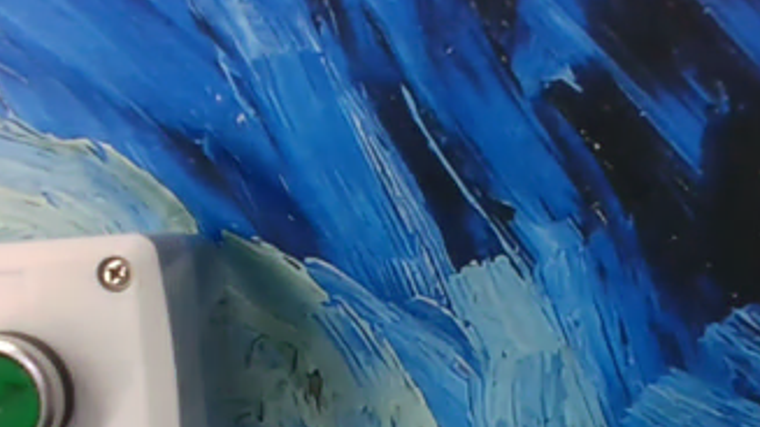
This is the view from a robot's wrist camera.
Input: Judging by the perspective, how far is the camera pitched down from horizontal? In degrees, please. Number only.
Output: 87
